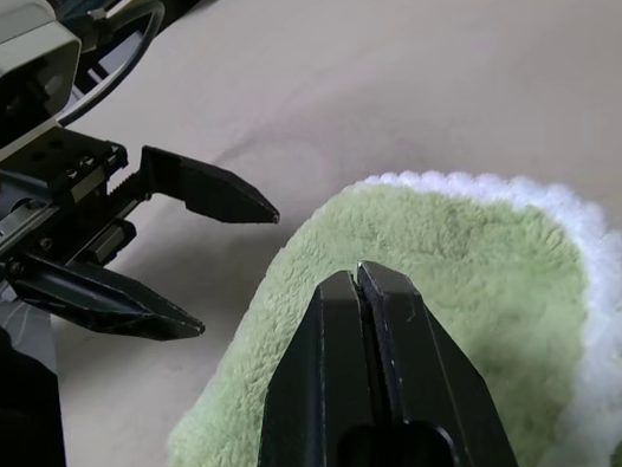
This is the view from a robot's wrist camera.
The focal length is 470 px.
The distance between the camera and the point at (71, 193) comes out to 0.193 metres.
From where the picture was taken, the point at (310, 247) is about 0.154 metres away.
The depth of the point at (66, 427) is 0.245 metres.
